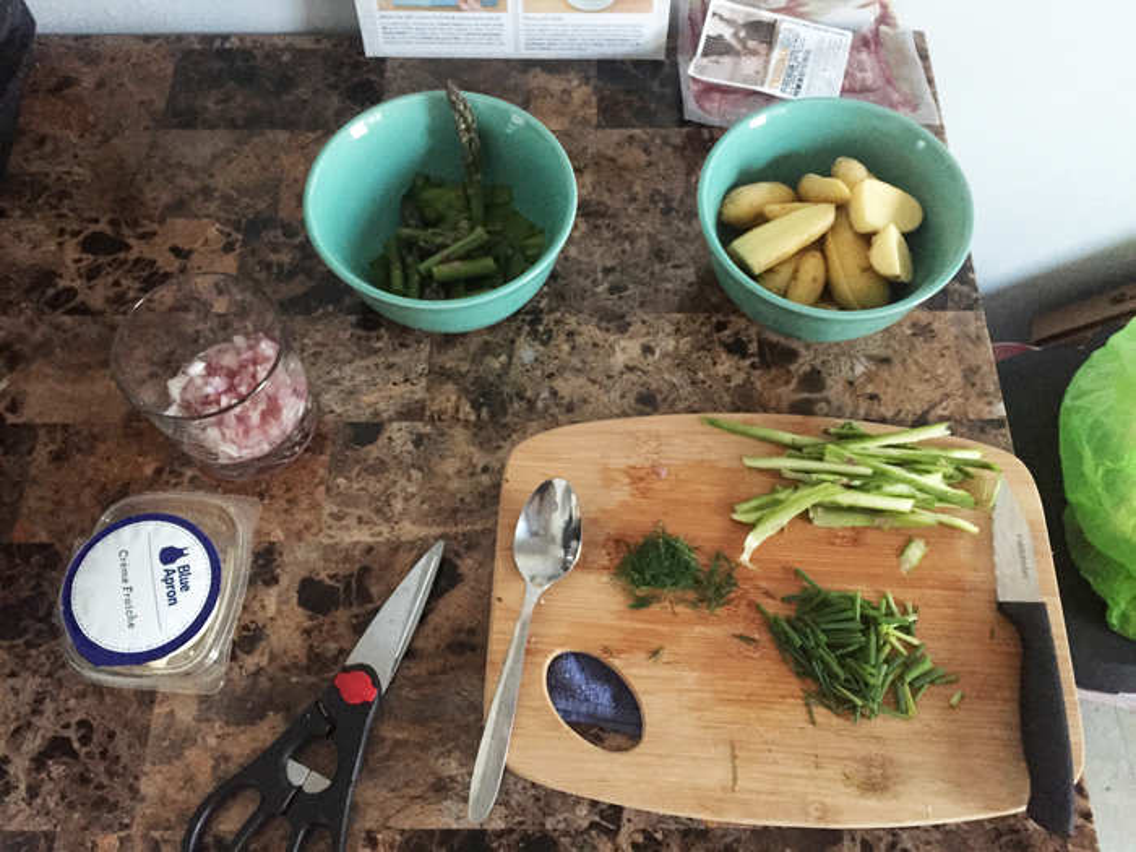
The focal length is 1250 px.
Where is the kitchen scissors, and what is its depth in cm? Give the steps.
Position in the image: (325, 722)
Opposite edges: (237, 849), (442, 544)
Size in pixels = √((442 − 237)² + (849 − 544)²) = 367 px
Real size ≈ 18.4 cm
Depth = focal length × real size / size in pixels = 1250 × 18.4 / 367 = 62.7 cm
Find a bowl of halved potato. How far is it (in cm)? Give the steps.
Position in the image: (831, 218)
Opposite edges: (698, 208), (971, 224)
Size in pixels = √((971 − 698)² + (224 − 208)²) = 273 px
Real size ≈ 15.7 cm
Depth = focal length × real size / size in pixels = 1250 × 15.7 / 273 = 71.9 cm
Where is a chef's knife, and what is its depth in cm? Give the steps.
Position in the image: (1036, 671)
Opposite edges: (1003, 482), (1062, 833)
Size in pixels = √((1062 − 1003)² + (833 − 482)²) = 356 px
Real size ≈ 17.8 cm
Depth = focal length × real size / size in pixels = 1250 × 17.8 / 356 = 62.5 cm
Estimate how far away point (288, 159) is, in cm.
80.1
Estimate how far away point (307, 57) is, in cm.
83.9
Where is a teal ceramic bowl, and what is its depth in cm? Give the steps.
Position in the image: (815, 150)
Opposite edges: (701, 172), (971, 228)
Size in pixels = √((971 − 701)² + (228 − 172)²) = 276 px
Real size ≈ 16.0 cm
Depth = focal length × real size / size in pixels = 1250 × 16.0 / 276 = 72.5 cm
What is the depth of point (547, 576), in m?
0.65
